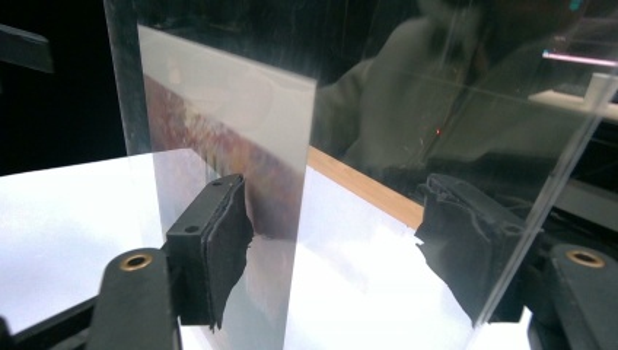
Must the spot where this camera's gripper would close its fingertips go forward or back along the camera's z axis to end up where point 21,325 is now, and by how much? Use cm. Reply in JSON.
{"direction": "forward", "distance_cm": 15.1}

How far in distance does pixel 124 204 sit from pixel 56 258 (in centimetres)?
10.5

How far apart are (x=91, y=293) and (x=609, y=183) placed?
200.2cm

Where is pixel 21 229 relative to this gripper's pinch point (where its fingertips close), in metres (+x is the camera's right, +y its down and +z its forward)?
(-0.336, 0.056, 0.246)

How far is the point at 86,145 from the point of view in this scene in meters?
1.044

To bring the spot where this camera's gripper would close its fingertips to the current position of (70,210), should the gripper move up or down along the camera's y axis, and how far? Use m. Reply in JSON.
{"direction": "down", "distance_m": 0.039}

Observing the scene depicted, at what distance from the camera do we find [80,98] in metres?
0.972

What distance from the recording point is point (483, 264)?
7.3 centimetres

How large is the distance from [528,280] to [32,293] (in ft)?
1.257

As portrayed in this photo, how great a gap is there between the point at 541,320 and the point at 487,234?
0.020m

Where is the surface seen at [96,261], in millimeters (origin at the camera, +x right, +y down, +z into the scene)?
(-222, 91, 330)

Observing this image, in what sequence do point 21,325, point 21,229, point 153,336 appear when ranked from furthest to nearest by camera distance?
1. point 21,229
2. point 21,325
3. point 153,336

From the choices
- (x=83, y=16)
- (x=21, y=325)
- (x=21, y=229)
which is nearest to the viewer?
(x=21, y=325)

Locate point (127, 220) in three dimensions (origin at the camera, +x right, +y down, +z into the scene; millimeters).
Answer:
(-226, 58, 394)

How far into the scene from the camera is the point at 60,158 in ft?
3.327

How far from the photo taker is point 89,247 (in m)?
0.348

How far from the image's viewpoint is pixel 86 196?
426mm

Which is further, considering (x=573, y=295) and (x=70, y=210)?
(x=70, y=210)

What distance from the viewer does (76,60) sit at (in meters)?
0.924

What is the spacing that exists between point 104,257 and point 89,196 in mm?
134

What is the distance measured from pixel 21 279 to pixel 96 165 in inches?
9.21

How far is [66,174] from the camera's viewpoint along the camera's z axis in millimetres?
465

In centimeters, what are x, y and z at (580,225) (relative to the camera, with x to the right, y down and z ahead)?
(145.5, 27.1, 168.0)

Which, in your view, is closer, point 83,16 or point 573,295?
point 573,295

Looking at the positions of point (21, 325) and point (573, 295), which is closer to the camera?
point (573, 295)

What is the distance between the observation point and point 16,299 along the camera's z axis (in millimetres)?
283

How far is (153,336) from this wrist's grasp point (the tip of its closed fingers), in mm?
75
